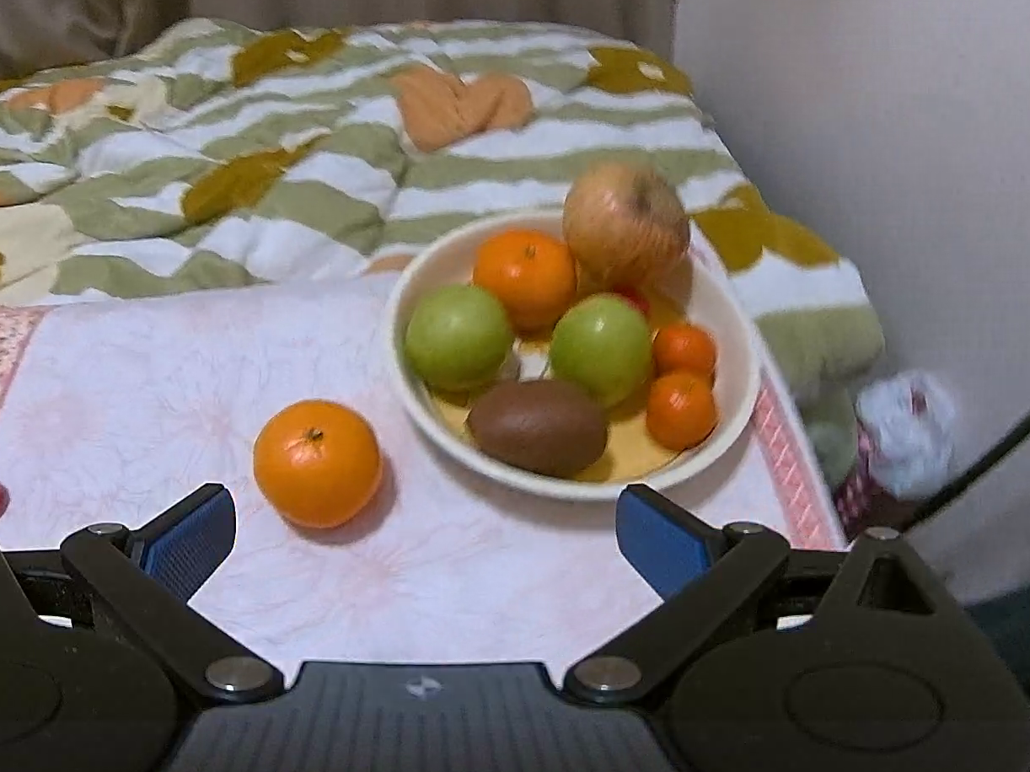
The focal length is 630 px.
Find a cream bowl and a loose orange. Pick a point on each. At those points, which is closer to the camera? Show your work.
Cream bowl: at (403, 363), depth ≈ 31.1 cm
Loose orange: at (316, 461), depth ≈ 26.1 cm
Comparison: 26.1 < 31.1
Closer to the camera: loose orange
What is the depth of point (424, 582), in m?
0.265
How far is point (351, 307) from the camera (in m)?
0.383
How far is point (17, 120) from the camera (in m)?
0.895
